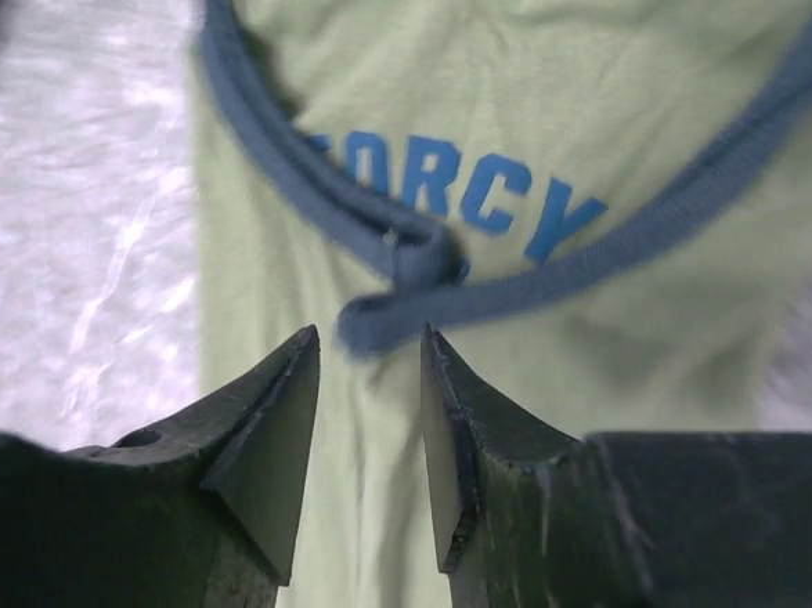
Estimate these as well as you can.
Question: Is the loose navy strap near <390, 318> within a radius of 3 inches around the gripper fingertips? Reply YES or NO.
Answer: YES

